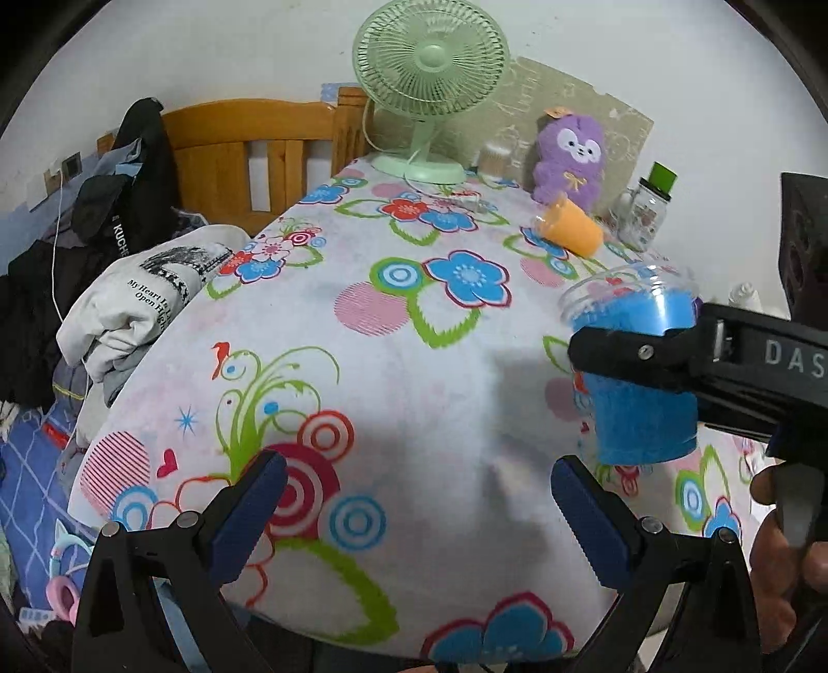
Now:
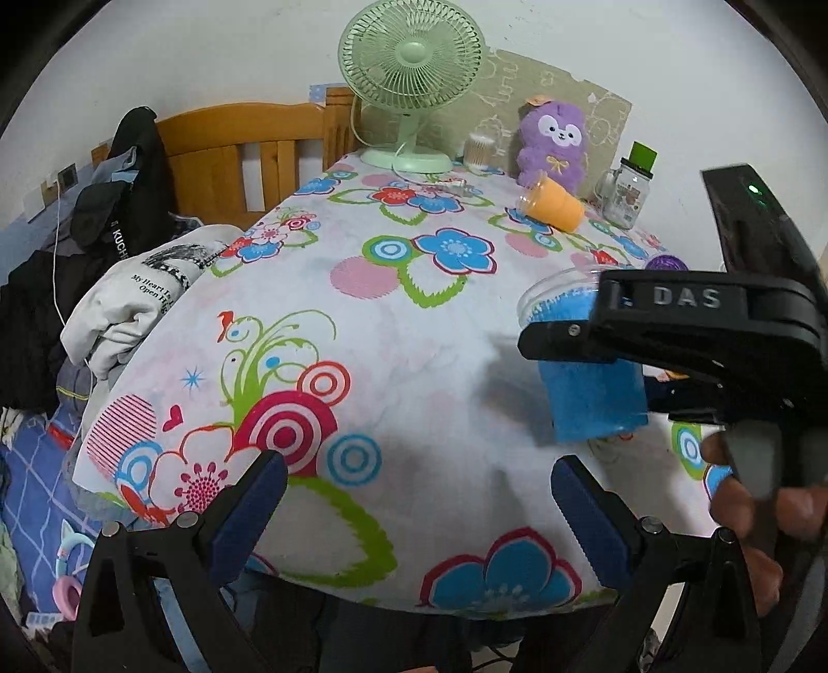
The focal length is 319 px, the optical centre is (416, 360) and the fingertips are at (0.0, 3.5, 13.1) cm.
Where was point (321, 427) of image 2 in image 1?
[322, 486]
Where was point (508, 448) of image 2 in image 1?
[516, 513]
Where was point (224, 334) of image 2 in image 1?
[219, 369]
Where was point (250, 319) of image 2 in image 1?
[247, 354]
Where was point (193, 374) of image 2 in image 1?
[187, 414]
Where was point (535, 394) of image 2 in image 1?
[548, 452]
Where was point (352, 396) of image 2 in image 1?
[355, 453]
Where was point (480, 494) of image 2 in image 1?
[484, 558]
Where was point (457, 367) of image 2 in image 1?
[467, 421]
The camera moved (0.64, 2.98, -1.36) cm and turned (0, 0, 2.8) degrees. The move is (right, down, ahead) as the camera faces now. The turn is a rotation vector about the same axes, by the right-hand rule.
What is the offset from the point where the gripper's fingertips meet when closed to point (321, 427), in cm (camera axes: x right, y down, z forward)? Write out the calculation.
Same point in image 1: (322, 486)
Lens distortion: too large to triangulate
Depth ≈ 15.7 cm
Right of the camera ≈ -4.9 cm
Down from the camera ≈ 3.4 cm
From the fingertips = (right, down, depth) − fingertips = (-4.9, 3.4, 15.7) − (0.0, 3.5, 13.1) = (-4.9, -0.1, 2.6) cm
Between the fingers? no
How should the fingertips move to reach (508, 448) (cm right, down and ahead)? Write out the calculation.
Same point in image 1: (516, 513)
Lens distortion: too large to triangulate
Depth ≈ 16.5 cm
Right of the camera ≈ 5.0 cm
Down from the camera ≈ 4.8 cm
From the fingertips = (right, down, depth) − fingertips = (5.0, 4.8, 16.5) − (0.0, 3.5, 13.1) = (5.0, 1.3, 3.4) cm
Between the fingers? no
